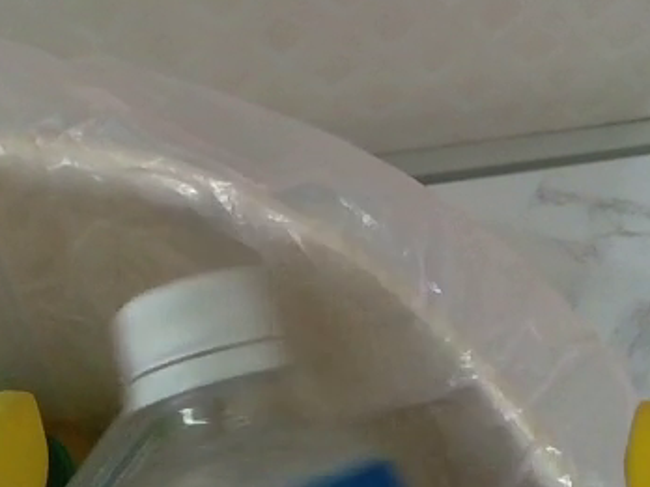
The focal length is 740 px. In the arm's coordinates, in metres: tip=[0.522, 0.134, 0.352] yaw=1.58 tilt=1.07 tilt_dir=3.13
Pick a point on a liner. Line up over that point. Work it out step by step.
Liner: at (352, 185)
Going straight down, the gripper lands: below the picture
Error right in the picture ≈ 0.004 m
Error up in the picture ≈ 0.060 m
Picture right, in the arm's axes = (cos(yaw), sin(yaw)) = (cos(1.58), sin(1.58)) = (-0.009, 1.000)
Picture up, in the arm's axes = (-sin(yaw), cos(yaw)) = (-1.000, -0.009)
Move = error right × picture right + error up × picture up = 0.004 × (-0.009, 1.000) + 0.060 × (-1.000, -0.009) = (-0.060, 0.003) m
Goal = tip + move = (0.522, 0.134) + (-0.060, 0.003) = (0.462, 0.137) m
Length of the move = √((-0.060)² + 0.003²) = 0.060 m
Lined up already (within 0.02 m)? 0.060 ≥ 0.02, so no
